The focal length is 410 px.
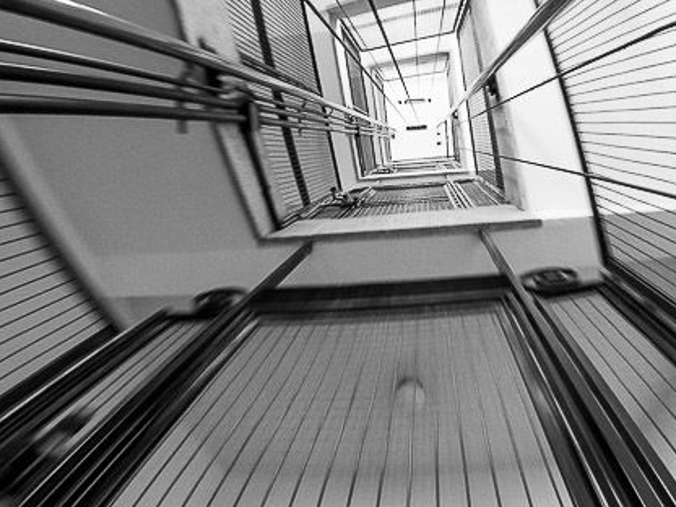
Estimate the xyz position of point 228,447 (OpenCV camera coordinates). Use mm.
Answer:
(-361, 698, 1707)

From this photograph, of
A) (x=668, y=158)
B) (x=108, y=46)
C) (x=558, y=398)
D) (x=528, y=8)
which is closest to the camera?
(x=558, y=398)

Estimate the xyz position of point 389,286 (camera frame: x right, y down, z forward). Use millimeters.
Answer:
(247, 138, 1806)

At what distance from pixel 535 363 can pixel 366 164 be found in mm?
6258

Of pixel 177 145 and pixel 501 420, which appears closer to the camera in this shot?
pixel 501 420

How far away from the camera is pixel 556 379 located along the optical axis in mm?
1035

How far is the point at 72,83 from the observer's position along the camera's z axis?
121cm

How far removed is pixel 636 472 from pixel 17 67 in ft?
5.16

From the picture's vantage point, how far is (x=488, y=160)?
15.6ft

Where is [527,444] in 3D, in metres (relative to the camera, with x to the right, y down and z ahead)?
(0.86, 0.85, 1.79)

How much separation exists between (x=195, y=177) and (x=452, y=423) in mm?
2002

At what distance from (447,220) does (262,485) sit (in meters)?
1.73

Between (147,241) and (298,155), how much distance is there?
1.32 m

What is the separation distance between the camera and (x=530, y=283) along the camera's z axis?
1783 millimetres

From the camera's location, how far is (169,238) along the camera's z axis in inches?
118

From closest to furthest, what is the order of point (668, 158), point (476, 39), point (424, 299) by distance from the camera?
1. point (424, 299)
2. point (668, 158)
3. point (476, 39)

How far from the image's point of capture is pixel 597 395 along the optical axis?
945 mm

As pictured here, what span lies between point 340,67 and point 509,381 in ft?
16.0

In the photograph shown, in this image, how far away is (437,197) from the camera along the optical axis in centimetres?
385

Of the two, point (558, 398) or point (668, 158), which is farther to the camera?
point (668, 158)

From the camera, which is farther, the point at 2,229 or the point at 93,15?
the point at 2,229

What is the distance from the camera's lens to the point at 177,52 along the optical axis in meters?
1.51

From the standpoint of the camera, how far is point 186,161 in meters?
2.66
